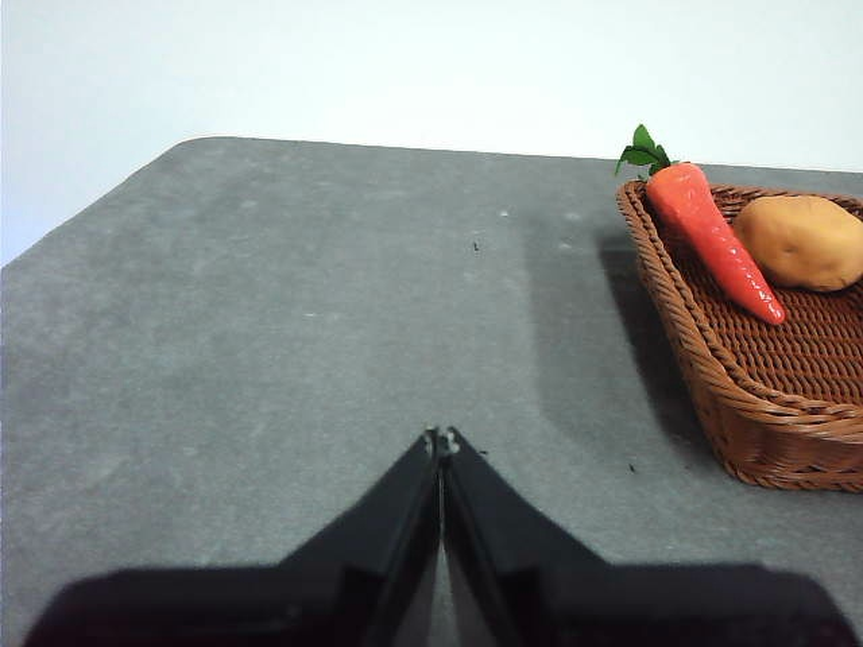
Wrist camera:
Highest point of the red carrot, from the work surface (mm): 86
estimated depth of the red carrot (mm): 429
